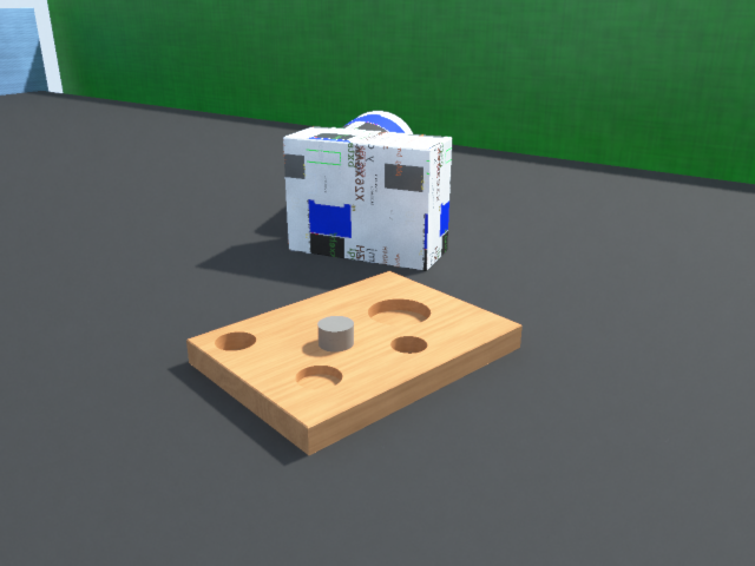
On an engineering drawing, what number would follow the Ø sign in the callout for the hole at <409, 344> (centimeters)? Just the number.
1.7
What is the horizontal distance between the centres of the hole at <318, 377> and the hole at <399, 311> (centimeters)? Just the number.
7.2
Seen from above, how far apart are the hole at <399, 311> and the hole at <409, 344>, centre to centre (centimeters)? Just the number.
3.5
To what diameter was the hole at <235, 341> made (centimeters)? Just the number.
1.9
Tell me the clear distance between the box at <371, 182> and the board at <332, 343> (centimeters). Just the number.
3.6
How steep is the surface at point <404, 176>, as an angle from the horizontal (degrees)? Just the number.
90
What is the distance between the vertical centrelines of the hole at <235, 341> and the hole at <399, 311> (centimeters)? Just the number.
8.1
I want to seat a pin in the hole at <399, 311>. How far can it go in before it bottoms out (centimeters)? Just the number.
0.6
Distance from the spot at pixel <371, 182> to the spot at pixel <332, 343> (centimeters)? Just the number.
14.5
